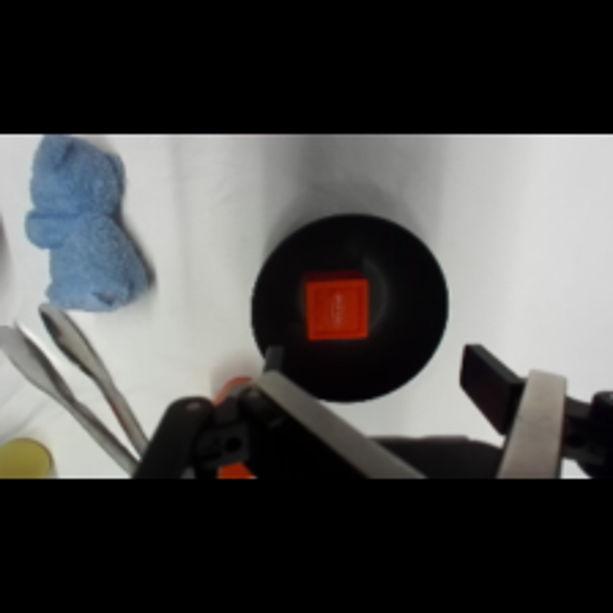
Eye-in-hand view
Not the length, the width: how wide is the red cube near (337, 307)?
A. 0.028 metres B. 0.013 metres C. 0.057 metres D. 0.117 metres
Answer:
C
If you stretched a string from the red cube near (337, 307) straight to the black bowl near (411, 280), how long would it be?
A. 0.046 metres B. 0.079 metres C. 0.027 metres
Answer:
B
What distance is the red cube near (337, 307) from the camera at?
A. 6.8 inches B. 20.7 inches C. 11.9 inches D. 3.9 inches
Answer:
C
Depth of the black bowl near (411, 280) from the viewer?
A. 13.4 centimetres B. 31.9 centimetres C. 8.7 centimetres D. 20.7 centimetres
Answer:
B
